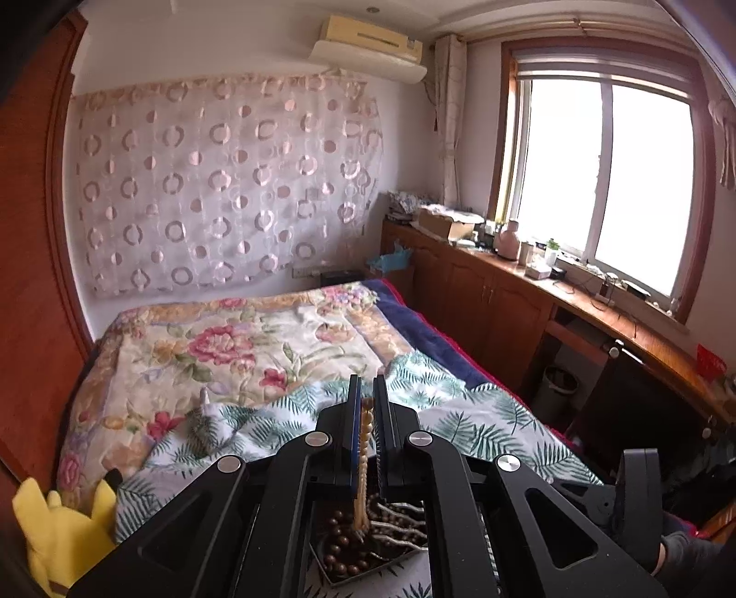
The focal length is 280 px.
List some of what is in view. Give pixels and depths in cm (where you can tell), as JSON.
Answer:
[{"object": "dark beads", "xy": [342, 540], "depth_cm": 22.4}, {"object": "box", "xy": [331, 571]}]

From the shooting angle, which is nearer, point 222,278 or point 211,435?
point 211,435

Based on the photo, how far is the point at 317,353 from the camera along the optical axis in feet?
3.310

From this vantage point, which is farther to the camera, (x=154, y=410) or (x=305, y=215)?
(x=305, y=215)

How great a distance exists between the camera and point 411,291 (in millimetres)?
2020

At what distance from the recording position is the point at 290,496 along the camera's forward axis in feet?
0.181

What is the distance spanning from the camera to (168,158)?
1244mm

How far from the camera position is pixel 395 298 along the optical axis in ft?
4.750

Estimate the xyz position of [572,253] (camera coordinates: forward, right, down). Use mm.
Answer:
(1395, 1277, -370)

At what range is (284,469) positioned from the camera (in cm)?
6.4

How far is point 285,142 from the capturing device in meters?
1.586

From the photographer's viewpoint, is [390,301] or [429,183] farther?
[429,183]

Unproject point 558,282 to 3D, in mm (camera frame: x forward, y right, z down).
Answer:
(1274, 1033, -165)

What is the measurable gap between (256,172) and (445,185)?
4.442 ft

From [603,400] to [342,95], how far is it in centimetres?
222.8

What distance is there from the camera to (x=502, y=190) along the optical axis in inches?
66.67

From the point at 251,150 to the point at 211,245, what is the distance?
0.694m

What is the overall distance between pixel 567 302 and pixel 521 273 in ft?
1.057
